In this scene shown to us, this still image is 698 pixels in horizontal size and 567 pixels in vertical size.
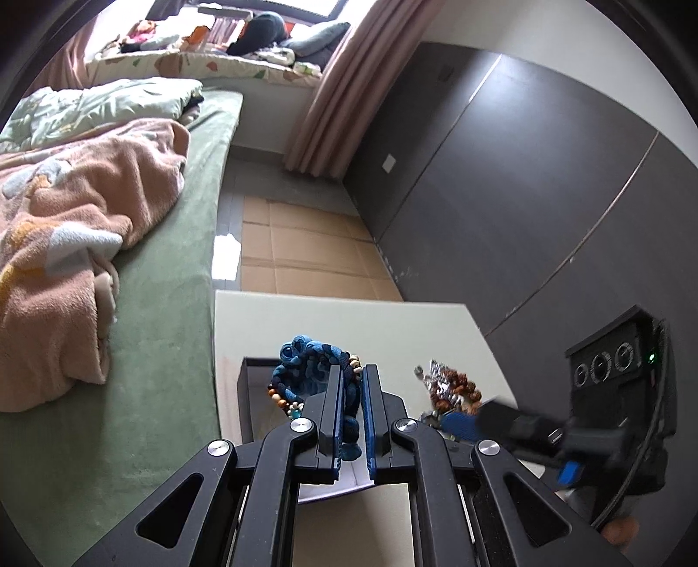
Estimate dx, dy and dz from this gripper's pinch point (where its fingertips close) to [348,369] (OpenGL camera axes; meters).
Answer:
(-0.001, 0.006, 0.015)

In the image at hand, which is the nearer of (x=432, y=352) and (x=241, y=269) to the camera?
(x=432, y=352)

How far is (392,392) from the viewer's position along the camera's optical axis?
305 mm

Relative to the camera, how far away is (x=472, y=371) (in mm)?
387

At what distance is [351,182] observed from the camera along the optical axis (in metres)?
1.643

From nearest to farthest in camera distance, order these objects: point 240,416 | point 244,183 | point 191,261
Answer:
point 240,416, point 191,261, point 244,183

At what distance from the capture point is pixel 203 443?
0.594ft

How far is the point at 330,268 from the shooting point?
1111 millimetres

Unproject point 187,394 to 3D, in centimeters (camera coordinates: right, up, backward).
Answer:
(-14.9, -8.2, -20.1)

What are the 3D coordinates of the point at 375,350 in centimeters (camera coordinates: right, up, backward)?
(3.1, -5.9, -33.6)

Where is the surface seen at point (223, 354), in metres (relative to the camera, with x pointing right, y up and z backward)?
(-0.127, -0.051, -0.243)

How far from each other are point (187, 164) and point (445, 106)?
3.650ft

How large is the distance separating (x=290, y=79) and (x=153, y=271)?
149.3 cm

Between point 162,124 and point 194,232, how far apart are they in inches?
12.24

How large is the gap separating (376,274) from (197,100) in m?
1.026

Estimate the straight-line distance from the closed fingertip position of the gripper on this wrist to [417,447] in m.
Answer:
0.066

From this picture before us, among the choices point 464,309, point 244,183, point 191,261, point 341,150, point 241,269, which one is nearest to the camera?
point 191,261

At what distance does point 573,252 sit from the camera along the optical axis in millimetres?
547

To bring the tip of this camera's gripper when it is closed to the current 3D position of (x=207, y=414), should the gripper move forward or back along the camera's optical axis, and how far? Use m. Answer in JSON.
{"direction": "forward", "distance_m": 0.070}

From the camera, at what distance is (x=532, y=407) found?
0.628 metres

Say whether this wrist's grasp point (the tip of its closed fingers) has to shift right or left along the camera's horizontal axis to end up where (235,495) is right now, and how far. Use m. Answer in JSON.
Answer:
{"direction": "left", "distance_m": 0.031}

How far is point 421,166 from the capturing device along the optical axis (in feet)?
3.582

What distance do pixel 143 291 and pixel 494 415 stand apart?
1.078 ft

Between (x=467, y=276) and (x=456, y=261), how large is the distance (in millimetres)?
76

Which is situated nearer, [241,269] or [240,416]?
[240,416]

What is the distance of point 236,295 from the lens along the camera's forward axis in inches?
11.53
